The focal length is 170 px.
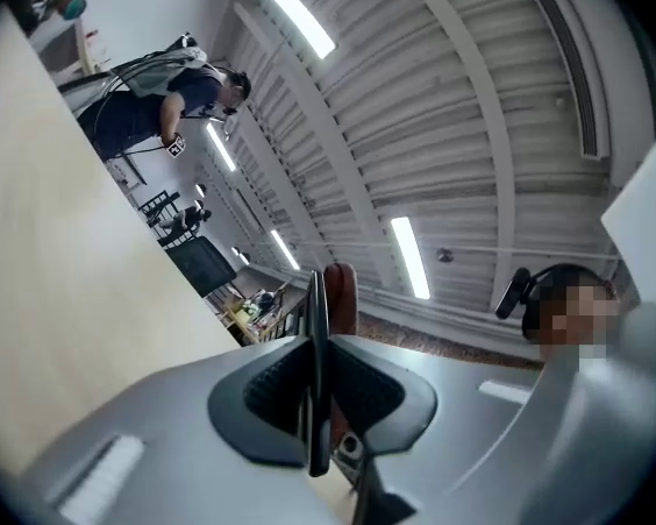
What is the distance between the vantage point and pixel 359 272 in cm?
399.8

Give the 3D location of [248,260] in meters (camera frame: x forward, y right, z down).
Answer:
(5.341, -2.585, -0.058)

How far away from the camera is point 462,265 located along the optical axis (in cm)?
223.1

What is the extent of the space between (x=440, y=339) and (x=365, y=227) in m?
2.19

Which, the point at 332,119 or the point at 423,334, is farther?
the point at 423,334

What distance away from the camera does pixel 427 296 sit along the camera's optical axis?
221.2 cm

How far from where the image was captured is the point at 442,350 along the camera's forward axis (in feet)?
7.66

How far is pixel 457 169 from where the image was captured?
4.993 feet

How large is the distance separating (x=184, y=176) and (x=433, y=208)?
6411 millimetres

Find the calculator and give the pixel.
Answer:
[318, 375]

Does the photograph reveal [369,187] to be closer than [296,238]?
Yes

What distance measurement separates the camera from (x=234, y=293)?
158.7 centimetres

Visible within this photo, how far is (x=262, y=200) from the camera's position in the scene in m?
4.62

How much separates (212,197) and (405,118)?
5.18m

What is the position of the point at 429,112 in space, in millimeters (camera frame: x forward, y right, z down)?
(1291, 1068, -1496)

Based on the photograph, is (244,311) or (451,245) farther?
(451,245)

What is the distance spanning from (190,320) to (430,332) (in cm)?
322.8

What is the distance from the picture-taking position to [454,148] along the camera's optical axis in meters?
1.40
